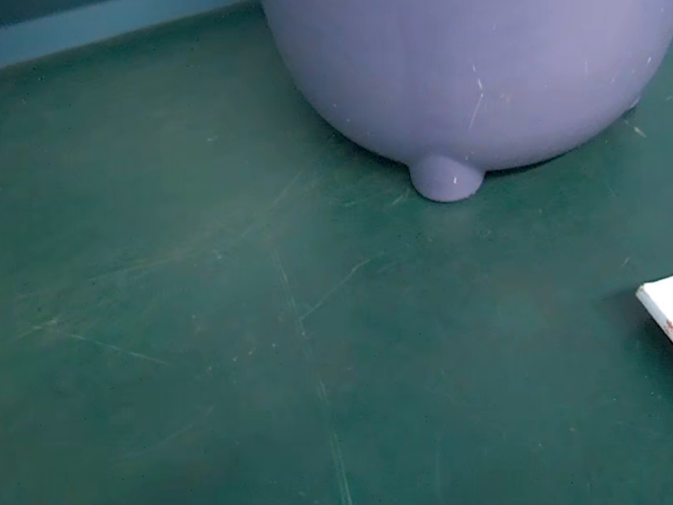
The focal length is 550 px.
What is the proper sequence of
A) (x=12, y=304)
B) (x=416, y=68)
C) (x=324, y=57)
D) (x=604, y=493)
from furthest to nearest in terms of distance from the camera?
(x=12, y=304) → (x=324, y=57) → (x=416, y=68) → (x=604, y=493)

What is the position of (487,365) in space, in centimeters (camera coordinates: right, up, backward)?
(5.4, -3.8, -19.1)

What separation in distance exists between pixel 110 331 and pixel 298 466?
94 mm

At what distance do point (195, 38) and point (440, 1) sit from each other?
0.219 meters

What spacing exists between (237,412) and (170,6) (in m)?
0.281

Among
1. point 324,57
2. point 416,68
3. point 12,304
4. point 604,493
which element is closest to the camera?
point 604,493

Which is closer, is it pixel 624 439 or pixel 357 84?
pixel 624 439

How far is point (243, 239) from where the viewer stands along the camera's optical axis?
24.8cm

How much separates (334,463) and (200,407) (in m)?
0.052

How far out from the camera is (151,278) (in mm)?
244

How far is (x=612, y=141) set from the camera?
241 mm

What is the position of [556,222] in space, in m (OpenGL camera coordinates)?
(0.093, 0.011, -0.220)

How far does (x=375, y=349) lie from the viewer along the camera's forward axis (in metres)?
0.204

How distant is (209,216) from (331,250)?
0.061 metres

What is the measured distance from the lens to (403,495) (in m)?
0.172

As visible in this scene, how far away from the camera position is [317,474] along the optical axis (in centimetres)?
18.2

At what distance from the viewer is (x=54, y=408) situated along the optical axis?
21.8 centimetres

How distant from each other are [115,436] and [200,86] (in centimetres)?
18.3

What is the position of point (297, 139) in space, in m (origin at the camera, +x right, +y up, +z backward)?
(-0.017, 0.052, -0.280)

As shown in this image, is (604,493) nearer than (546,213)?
Yes

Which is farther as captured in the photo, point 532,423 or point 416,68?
point 416,68

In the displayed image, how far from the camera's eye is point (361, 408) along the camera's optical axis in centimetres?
19.2

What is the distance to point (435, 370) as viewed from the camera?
194 millimetres
